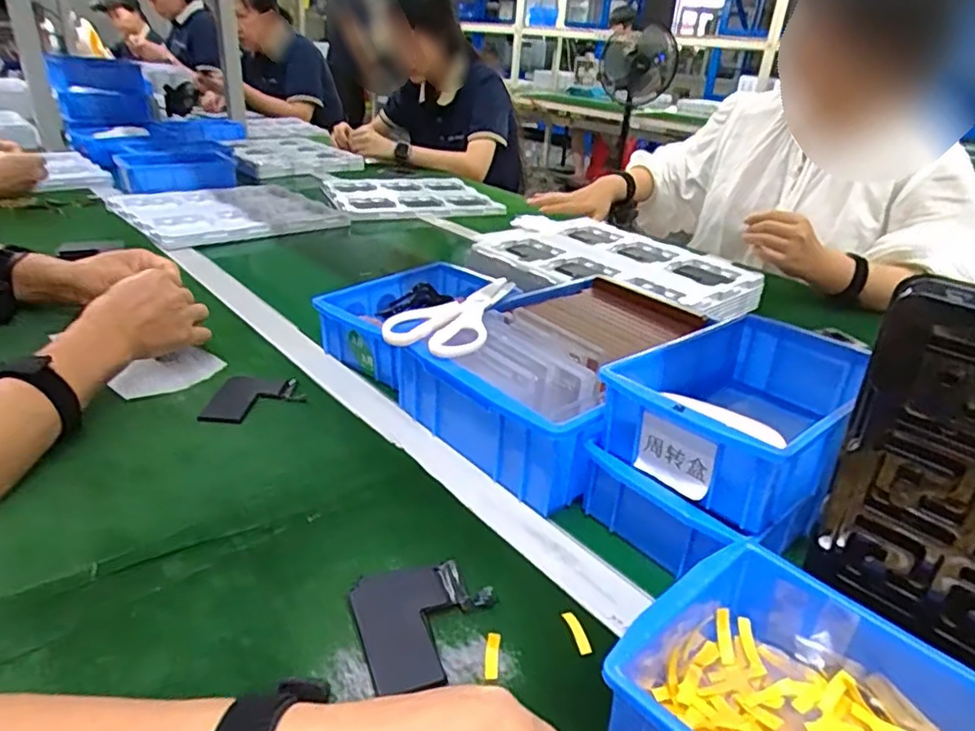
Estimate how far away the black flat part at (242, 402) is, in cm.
58.0
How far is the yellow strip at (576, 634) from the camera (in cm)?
37.5
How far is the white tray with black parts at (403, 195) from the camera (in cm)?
136.6
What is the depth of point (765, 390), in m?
0.42
